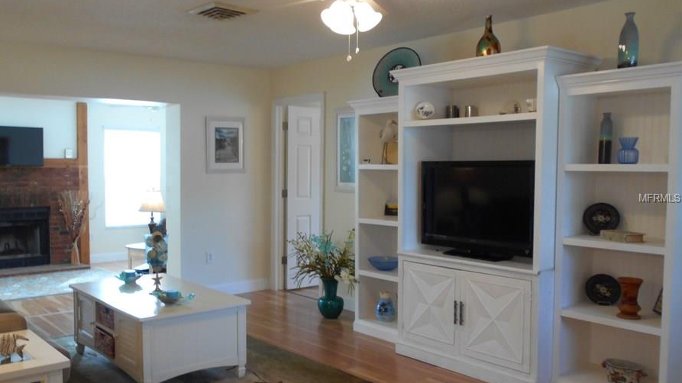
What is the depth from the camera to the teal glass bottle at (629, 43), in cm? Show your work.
Opposite edges: (629, 11), (627, 67)
Actual span across the line of sight ≈ 32.1 cm
Span in the image = √((629 − 627)² + (67 − 11)²) = 56 px
Focal length ≈ 590 px
Distance = focal length × actual span / span in the image = 590 × 32.1 / 56 = 338.2 cm
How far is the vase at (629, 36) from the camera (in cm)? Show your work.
Opposite edges: (630, 11), (627, 67)
Actual span across the line of sight ≈ 31.9 cm
Span in the image = √((630 − 627)² + (67 − 11)²) = 56 px
Distance = focal length × actual span / span in the image = 590 × 31.9 / 56 = 336.1 cm
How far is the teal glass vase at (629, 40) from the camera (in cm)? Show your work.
Opposite edges: (630, 11), (627, 67)
Actual span across the line of sight ≈ 32.0 cm
Span in the image = √((630 − 627)² + (67 − 11)²) = 56 px
Distance = focal length × actual span / span in the image = 590 × 32.0 / 56 = 337.1 cm
